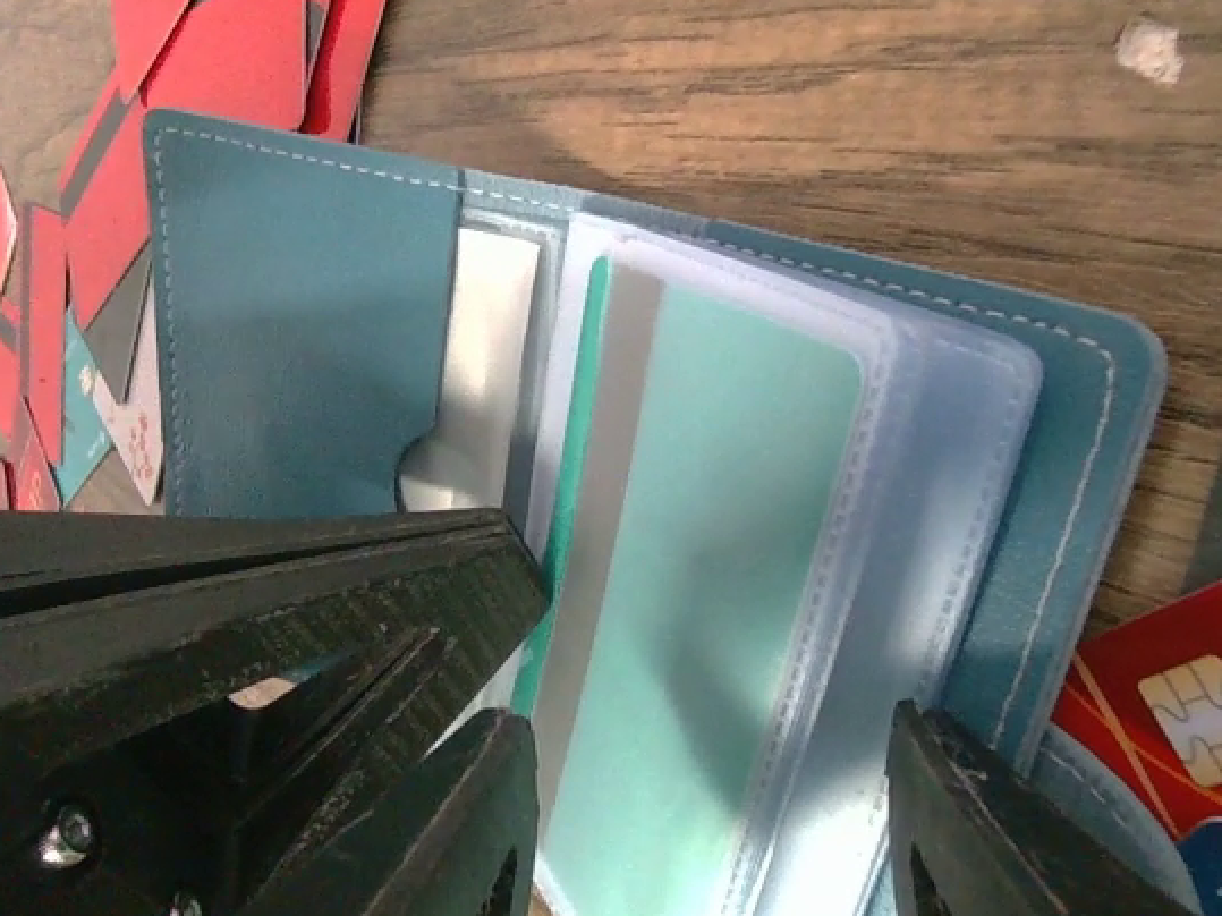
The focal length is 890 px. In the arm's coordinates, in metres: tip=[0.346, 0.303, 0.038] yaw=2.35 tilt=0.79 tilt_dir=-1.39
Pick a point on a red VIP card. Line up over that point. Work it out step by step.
Red VIP card: at (234, 57)
Going straight down, the gripper lands at: (723, 755)
Error right in the picture ≈ -0.148 m
Error up in the picture ≈ 0.118 m
Picture right, in the arm's axes = (cos(yaw), sin(yaw)) = (cos(2.35), sin(2.35)) = (-0.703, 0.711)
Picture up, in the arm's axes = (-sin(yaw), cos(yaw)) = (-0.711, -0.703)
Move = error right × picture right + error up × picture up = -0.148 × (-0.703, 0.711) + 0.118 × (-0.711, -0.703) = (0.020, -0.188) m
Target = tip + move = (0.346, 0.303) + (0.020, -0.188) = (0.366, 0.115) m
Distance to move = √(0.020² + (-0.188)²) = 0.189 m
Lined up before moving (within 0.02 m)? 0.189 ≥ 0.02, so no
